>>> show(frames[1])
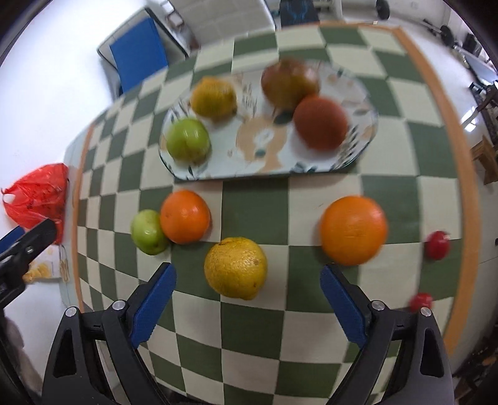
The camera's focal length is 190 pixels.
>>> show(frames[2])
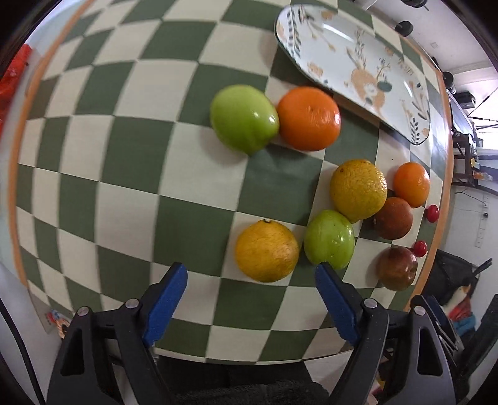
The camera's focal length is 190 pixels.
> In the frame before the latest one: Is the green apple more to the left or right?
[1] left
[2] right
1
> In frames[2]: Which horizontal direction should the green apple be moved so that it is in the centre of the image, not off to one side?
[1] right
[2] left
2
